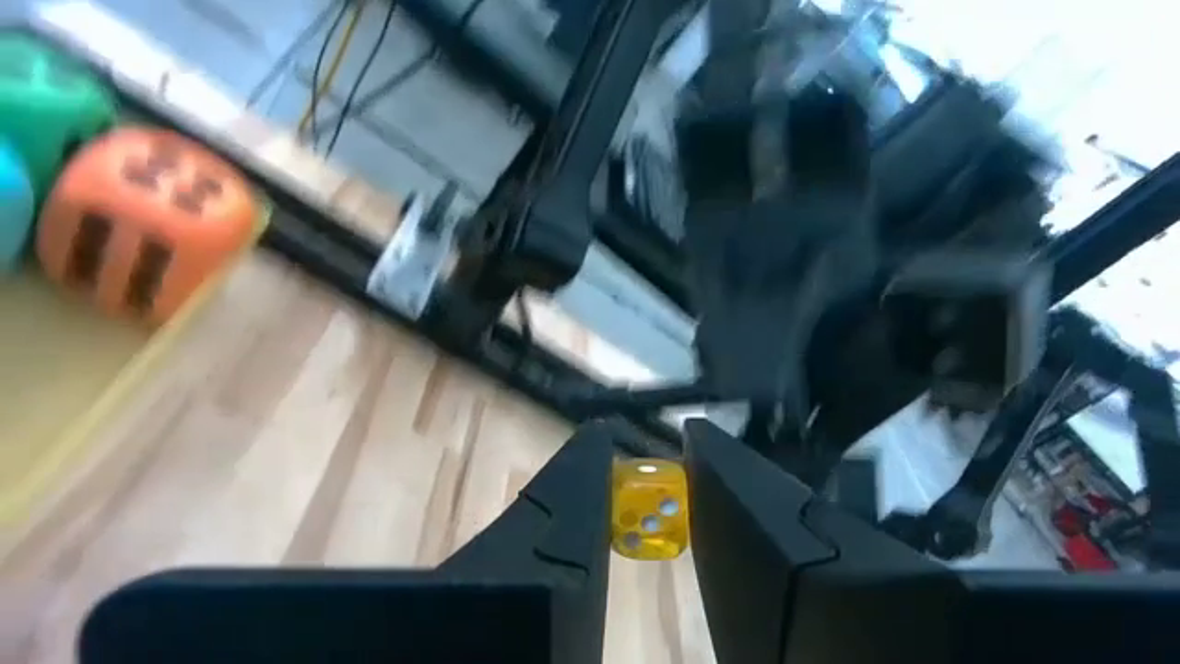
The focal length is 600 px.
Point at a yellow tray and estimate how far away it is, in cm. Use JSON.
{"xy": [80, 356], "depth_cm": 32.4}
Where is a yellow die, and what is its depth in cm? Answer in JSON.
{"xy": [649, 487], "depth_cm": 9.9}
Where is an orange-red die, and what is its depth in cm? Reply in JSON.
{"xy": [150, 211], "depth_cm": 31.7}
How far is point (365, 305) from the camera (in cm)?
49.5
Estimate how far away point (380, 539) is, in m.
0.37
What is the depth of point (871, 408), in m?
0.23
